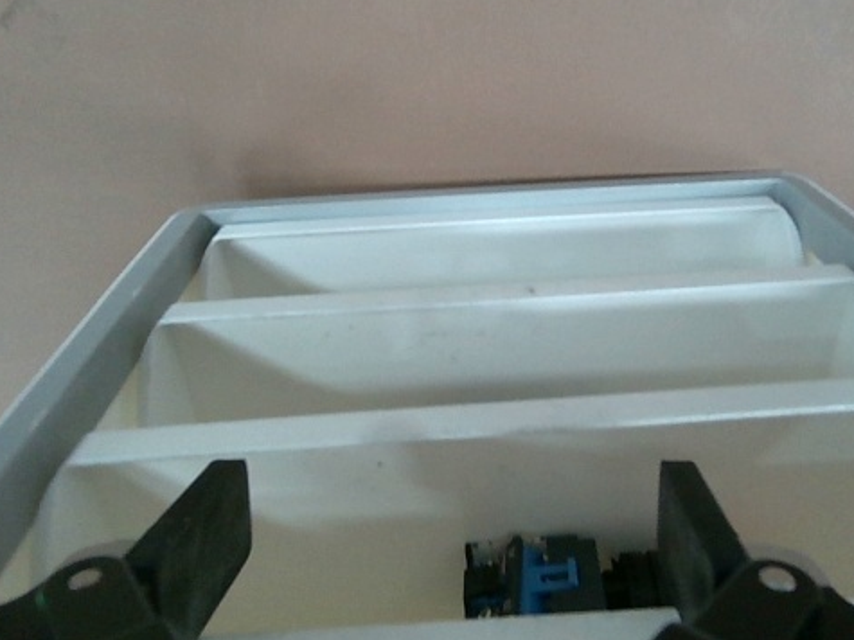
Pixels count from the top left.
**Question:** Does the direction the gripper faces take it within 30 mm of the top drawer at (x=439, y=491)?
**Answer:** yes

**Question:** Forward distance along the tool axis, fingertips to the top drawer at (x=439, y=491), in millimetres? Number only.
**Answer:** 31

